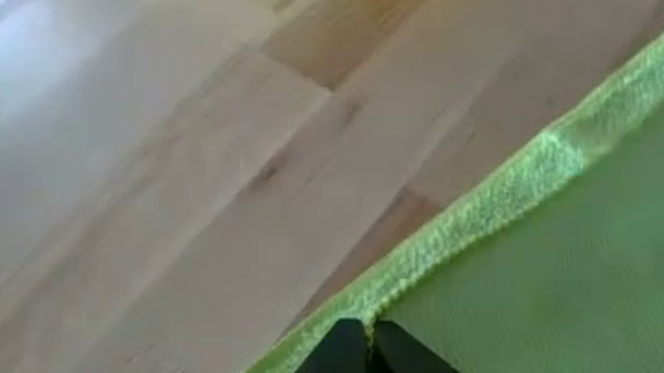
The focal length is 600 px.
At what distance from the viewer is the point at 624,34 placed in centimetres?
25.5

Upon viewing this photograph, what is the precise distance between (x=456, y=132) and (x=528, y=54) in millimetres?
52

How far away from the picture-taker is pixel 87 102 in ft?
0.744

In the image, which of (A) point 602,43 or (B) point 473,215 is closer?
(B) point 473,215

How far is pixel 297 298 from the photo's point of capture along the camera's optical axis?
7.27 inches

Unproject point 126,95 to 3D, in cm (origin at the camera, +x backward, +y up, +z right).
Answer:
(-23.0, 3.4, -7.8)

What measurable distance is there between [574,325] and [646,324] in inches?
0.83

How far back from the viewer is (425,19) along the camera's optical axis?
25.5 centimetres

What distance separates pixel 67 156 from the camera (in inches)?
8.39

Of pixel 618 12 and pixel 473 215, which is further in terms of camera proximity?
pixel 618 12

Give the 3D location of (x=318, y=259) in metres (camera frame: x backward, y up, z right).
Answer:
(-0.192, -0.024, -0.005)

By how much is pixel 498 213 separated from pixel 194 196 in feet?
0.333

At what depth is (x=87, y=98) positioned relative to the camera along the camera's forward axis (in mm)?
228

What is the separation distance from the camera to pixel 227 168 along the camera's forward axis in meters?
0.211

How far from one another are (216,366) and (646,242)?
13.8 cm

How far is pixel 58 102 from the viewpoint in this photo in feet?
0.745

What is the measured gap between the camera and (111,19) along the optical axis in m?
0.252

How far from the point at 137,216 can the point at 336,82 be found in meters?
0.091

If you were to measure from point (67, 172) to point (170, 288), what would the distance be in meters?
0.061

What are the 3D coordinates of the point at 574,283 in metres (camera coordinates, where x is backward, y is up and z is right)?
(-0.180, -0.030, 0.074)

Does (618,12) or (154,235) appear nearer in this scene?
(154,235)
